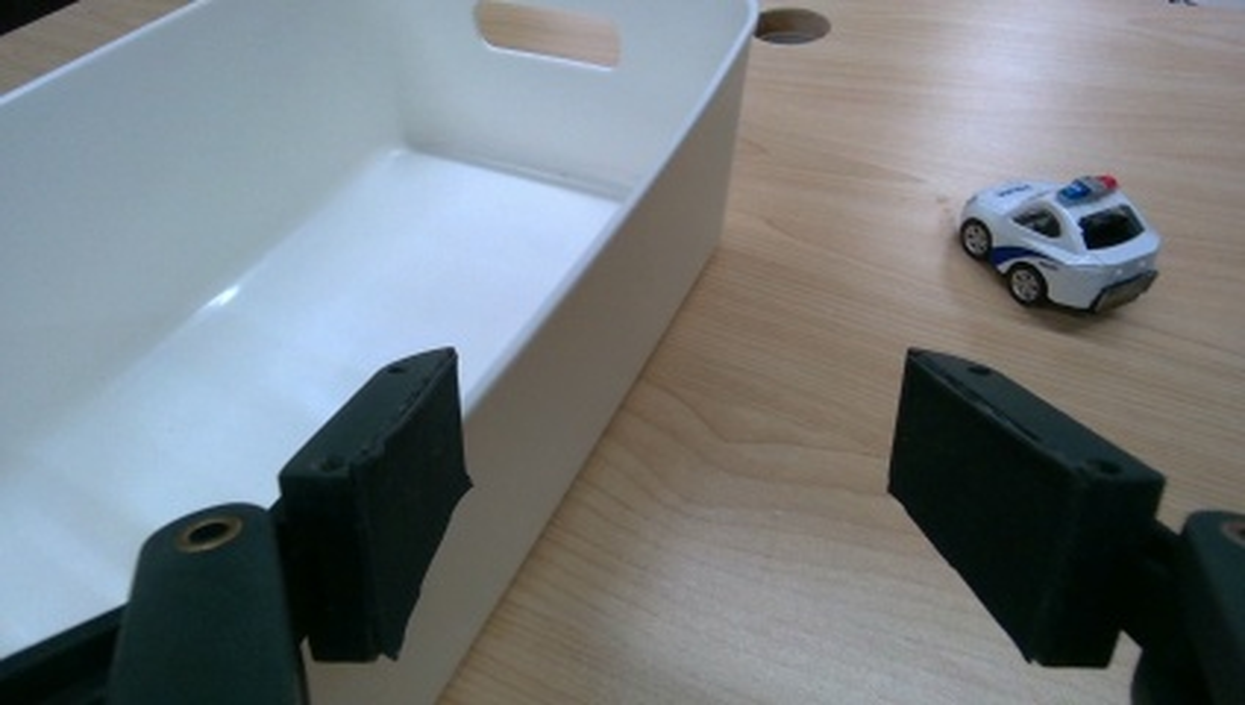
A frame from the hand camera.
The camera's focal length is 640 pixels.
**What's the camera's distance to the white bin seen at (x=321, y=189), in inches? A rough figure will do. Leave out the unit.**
12

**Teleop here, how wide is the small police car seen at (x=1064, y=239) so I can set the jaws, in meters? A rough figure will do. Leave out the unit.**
0.04

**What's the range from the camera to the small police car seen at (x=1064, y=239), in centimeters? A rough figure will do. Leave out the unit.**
21

